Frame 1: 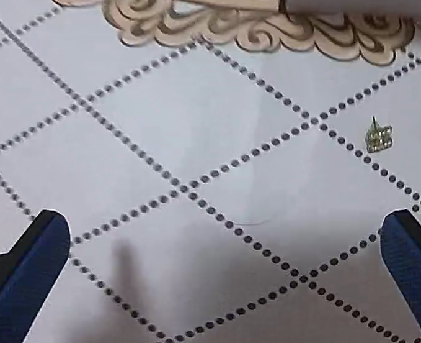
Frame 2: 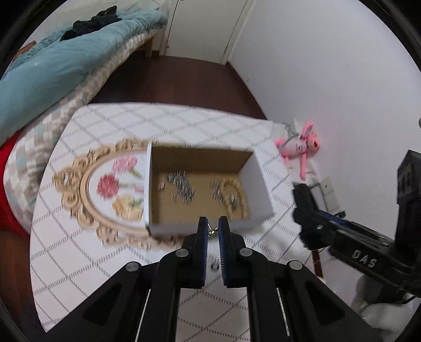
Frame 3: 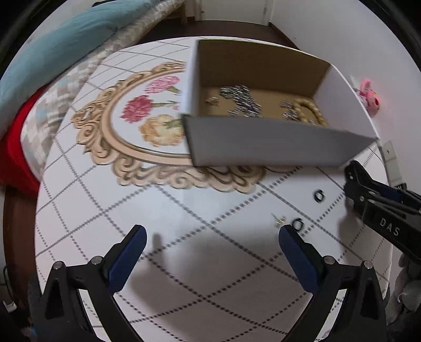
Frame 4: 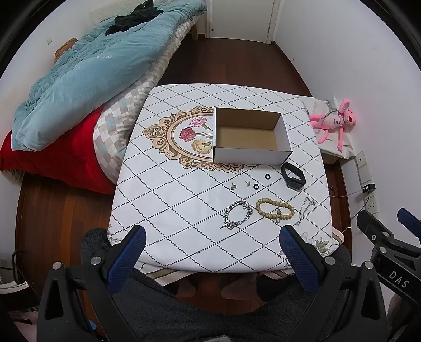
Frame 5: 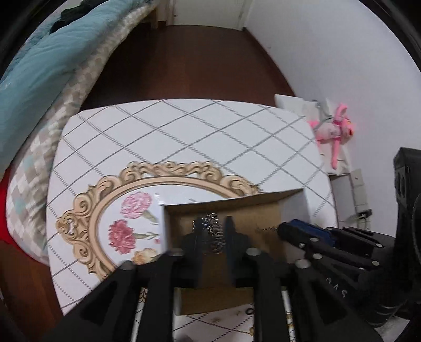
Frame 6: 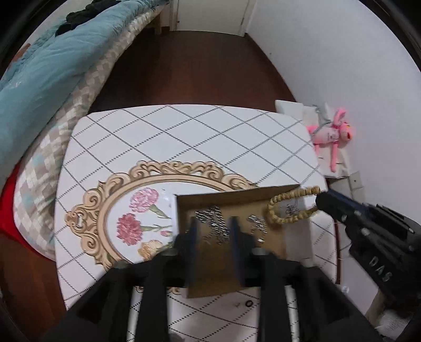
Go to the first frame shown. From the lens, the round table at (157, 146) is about 16.4 centimeters away.
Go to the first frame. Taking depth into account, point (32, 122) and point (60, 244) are 8.5 centimeters apart.
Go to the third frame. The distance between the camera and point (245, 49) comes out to 13.2 centimeters.
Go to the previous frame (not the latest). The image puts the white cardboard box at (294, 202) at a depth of 20.3 centimeters.
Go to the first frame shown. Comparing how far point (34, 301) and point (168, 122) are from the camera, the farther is point (168, 122).
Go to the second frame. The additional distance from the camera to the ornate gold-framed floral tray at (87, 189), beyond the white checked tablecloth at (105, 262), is 4.3 centimeters.
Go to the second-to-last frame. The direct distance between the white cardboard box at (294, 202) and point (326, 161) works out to 61.3 centimeters.
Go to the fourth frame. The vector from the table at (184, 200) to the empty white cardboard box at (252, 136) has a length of 24.4 centimeters.
